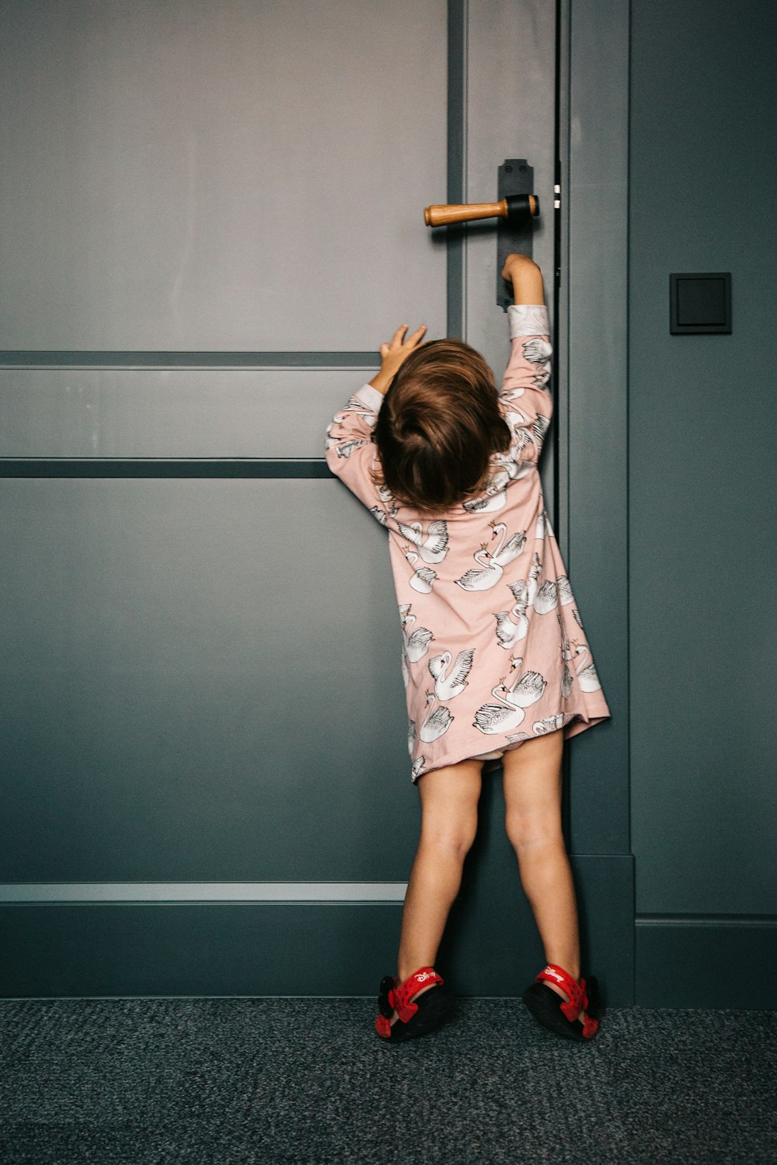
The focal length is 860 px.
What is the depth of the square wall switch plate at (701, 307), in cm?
122.7
